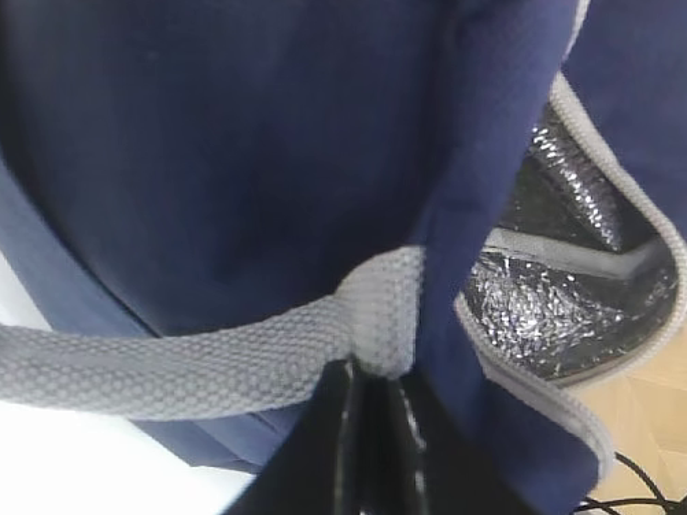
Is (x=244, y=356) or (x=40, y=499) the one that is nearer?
(x=244, y=356)

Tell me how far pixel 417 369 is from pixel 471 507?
0.128 feet

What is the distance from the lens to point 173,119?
13.8 centimetres

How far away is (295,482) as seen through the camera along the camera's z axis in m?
0.08

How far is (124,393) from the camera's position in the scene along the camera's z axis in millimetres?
108

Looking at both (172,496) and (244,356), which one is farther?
(172,496)

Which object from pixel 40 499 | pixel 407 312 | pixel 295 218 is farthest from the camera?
pixel 40 499

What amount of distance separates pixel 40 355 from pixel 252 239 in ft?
0.15

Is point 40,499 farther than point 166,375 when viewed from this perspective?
Yes

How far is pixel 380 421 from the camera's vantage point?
106mm

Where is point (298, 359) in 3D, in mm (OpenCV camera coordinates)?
(-7, 17, 111)

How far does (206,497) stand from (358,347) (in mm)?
188

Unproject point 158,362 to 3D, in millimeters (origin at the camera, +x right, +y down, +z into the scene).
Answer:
(-30, 17, 111)

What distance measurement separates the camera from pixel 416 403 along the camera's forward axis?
9.9 cm

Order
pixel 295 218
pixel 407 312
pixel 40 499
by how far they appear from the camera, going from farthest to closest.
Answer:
1. pixel 40 499
2. pixel 295 218
3. pixel 407 312

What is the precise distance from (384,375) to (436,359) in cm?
1.2

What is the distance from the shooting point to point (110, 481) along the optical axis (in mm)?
256

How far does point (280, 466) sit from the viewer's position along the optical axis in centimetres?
8.4

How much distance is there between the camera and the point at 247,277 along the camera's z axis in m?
0.14

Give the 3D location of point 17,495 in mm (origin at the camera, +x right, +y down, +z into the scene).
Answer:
(-113, 82, 242)

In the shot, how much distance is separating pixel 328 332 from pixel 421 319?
0.02 metres

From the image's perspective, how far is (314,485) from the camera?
8.0 centimetres

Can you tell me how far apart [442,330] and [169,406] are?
0.05m
